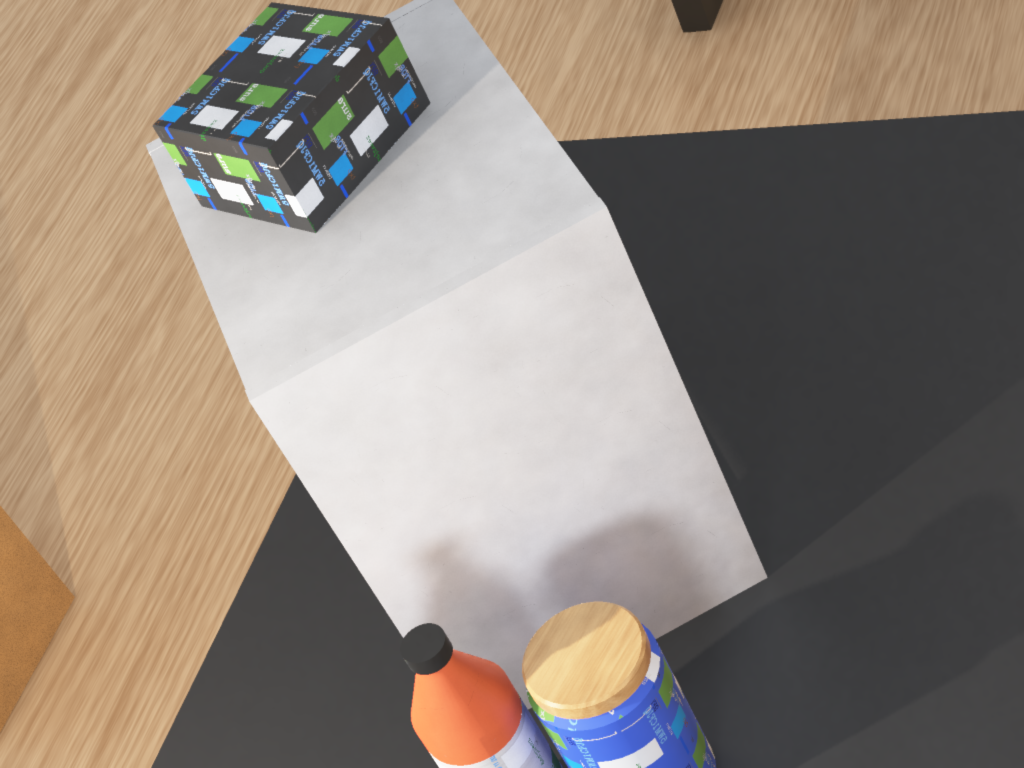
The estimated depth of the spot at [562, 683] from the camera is 1.24 metres.
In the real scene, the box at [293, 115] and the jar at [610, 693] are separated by 0.41 metres, point to point.
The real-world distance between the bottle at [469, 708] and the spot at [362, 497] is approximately 0.15 metres.
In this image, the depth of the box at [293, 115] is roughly 1.26 metres.
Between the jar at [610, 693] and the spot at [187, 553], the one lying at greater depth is the spot at [187, 553].
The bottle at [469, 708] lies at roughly 1.24 metres from the camera.
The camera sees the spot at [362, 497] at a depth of 1.27 metres.
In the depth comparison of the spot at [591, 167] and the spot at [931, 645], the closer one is the spot at [931, 645].
